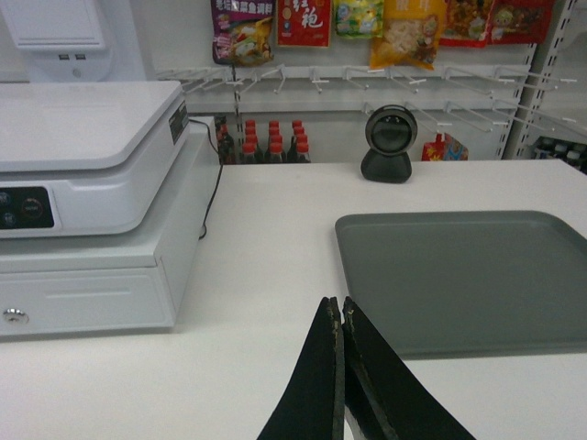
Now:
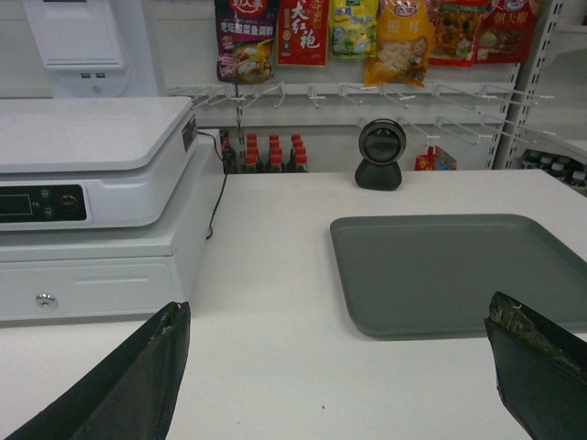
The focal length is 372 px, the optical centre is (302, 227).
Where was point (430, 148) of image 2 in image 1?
[439, 135]
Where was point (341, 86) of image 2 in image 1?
[345, 69]
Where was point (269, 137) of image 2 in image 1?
[268, 124]
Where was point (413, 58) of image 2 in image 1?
[422, 38]
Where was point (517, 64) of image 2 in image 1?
[533, 45]
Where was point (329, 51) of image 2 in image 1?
[333, 31]
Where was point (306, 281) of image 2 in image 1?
[309, 289]
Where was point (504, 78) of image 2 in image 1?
[519, 60]
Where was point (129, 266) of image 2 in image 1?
[108, 278]
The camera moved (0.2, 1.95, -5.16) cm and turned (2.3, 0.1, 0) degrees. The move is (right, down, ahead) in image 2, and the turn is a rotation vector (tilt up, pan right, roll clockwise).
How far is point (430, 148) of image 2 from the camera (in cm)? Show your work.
Match in image 1: (439, 135)
Lens distortion: small
With the camera's turn undone = (439, 135) rotated by (-2.3, -0.1, 0) degrees = (437, 151)
Parallax in x = 437 - 430 = 7 px, too small to triangulate
Estimated depth ~ 123.8 cm
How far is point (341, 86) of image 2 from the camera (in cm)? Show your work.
Match in image 1: (345, 69)
Lens distortion: small
With the camera's turn undone = (345, 69) rotated by (-2.3, -0.1, 0) degrees = (344, 86)
Parallax in x = 344 - 341 = 3 px, too small to triangulate
Estimated depth ~ 114.2 cm
